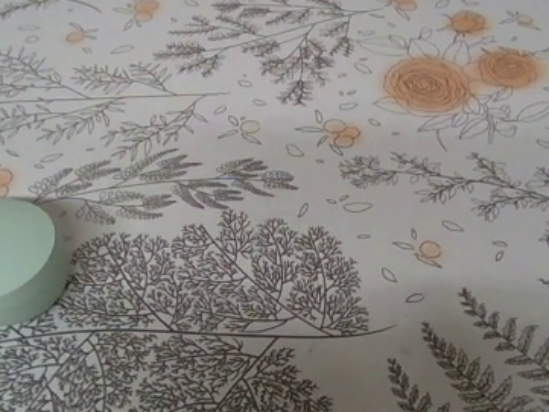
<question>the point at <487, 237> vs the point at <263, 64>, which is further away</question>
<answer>the point at <263, 64></answer>
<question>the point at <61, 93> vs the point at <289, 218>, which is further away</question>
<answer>the point at <61, 93></answer>
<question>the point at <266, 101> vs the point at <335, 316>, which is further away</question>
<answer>the point at <266, 101></answer>
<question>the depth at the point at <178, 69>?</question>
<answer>approx. 0.287 m</answer>
